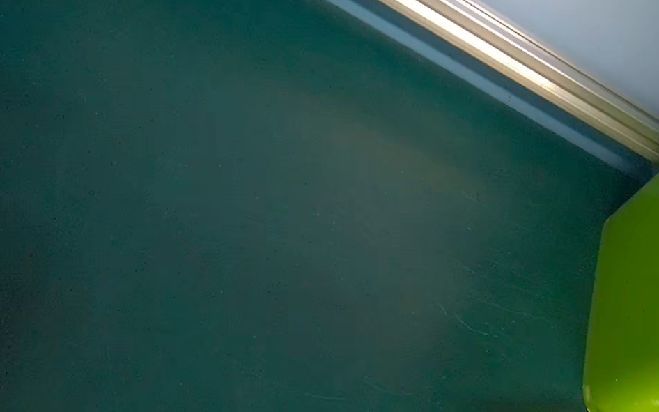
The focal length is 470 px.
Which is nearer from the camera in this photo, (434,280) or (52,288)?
(52,288)

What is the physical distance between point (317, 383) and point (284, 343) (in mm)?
32

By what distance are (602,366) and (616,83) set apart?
26.6 cm

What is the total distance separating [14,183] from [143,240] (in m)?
0.07

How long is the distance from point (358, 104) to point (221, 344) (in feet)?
0.73

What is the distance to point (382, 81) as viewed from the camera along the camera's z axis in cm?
44.9

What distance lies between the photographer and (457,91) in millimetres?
469

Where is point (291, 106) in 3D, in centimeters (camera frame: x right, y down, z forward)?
(-2.5, -7.3, 40.9)

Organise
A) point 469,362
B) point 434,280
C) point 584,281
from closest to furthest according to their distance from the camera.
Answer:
point 469,362, point 434,280, point 584,281

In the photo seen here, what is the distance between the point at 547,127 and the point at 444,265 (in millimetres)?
221

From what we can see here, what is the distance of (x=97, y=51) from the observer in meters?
0.39

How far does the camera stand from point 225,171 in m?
0.36

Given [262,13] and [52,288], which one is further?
[262,13]

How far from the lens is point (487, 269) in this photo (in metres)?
0.37

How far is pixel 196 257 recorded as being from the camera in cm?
32.8

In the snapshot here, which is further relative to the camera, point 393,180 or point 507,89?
point 507,89

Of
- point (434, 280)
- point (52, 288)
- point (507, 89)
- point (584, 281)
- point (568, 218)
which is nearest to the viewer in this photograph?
point (52, 288)

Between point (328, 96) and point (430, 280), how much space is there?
0.570 feet

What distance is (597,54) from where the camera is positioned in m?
0.42

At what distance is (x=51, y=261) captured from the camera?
0.31 metres

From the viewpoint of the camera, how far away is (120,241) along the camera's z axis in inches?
12.77

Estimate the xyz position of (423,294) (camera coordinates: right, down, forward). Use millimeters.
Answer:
(74, 64, 348)

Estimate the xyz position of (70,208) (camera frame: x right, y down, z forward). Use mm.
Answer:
(-150, 4, 330)
